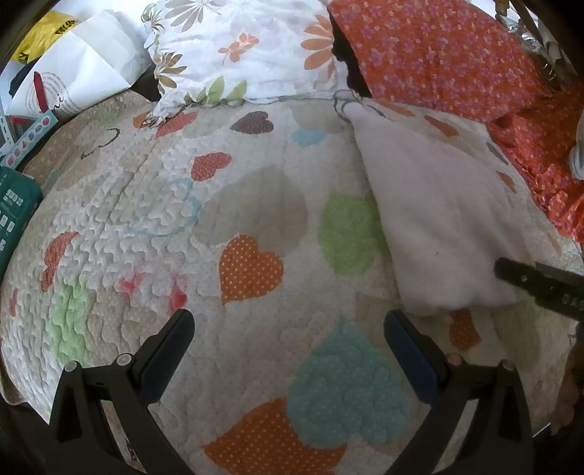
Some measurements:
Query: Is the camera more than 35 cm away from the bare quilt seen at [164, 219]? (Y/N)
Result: N.
